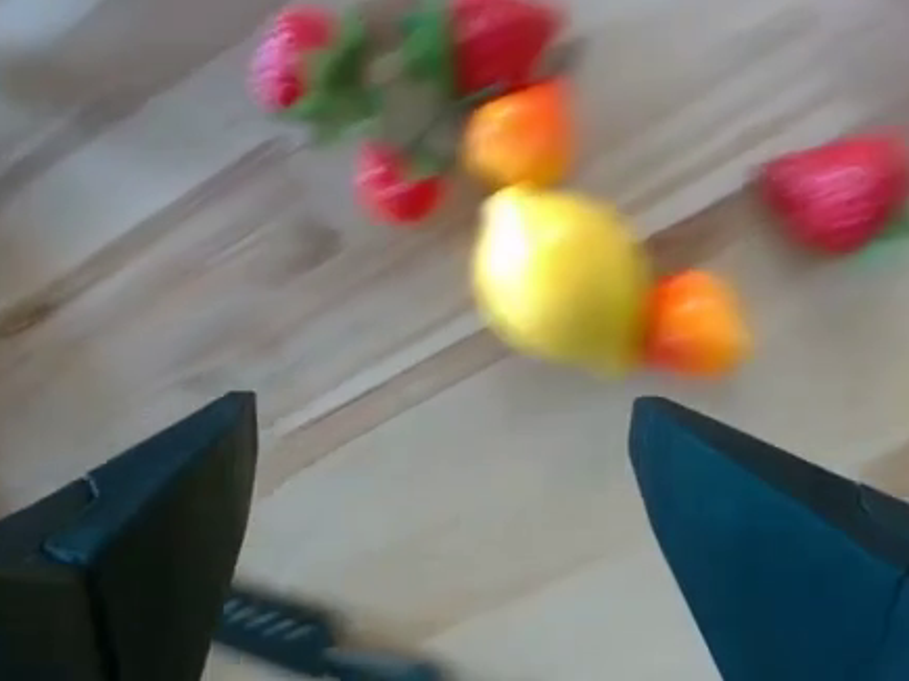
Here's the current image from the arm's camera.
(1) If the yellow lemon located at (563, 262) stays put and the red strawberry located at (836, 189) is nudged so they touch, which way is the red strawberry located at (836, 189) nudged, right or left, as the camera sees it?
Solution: left
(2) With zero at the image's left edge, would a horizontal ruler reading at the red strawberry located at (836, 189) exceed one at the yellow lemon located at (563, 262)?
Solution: yes
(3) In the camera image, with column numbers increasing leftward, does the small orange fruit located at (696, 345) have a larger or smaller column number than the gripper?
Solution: smaller
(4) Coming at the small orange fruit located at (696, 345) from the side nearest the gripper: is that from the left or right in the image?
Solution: left
